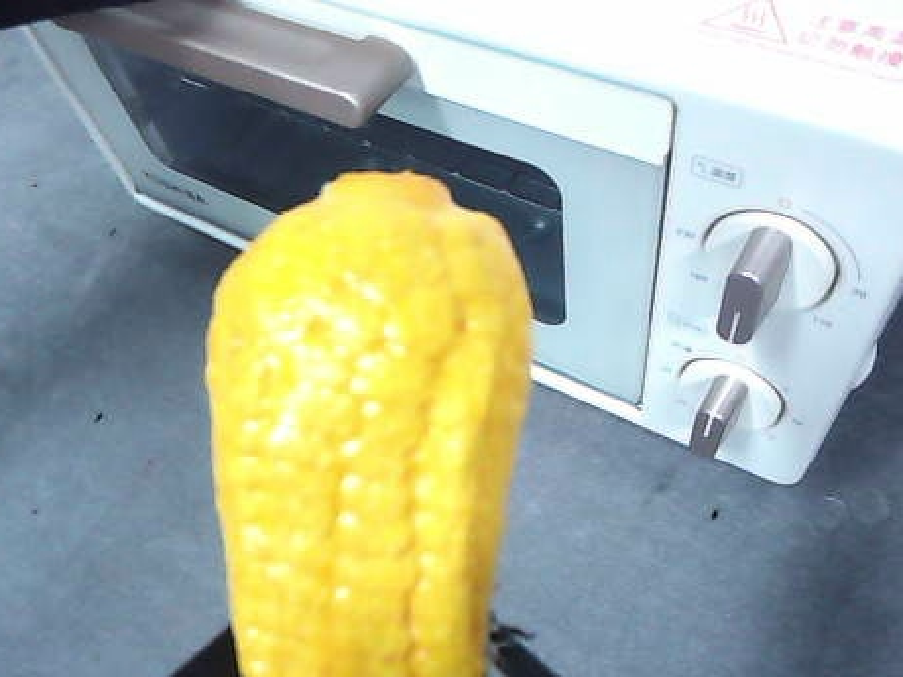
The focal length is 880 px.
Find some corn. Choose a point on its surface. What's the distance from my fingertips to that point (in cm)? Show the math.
Where the fingertips would meet: pixel (367, 640), depth ≈ 13.4 cm
Corn: pixel (368, 512), depth ≈ 9.2 cm
Forward = object depth - fingertip depth = 9.2 - 13.4 = -4.2 cm
Right of the fingertips ≈ 0.0 cm
Down from the fingertips ≈ -2.1 cm
Straight-line distance = √(forward² + right² + down²) = √((-4.2)² + 0.0² + (-2.1)²) = 4.7 cm
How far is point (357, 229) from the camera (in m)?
0.091
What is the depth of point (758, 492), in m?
0.375
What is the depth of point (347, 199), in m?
0.095
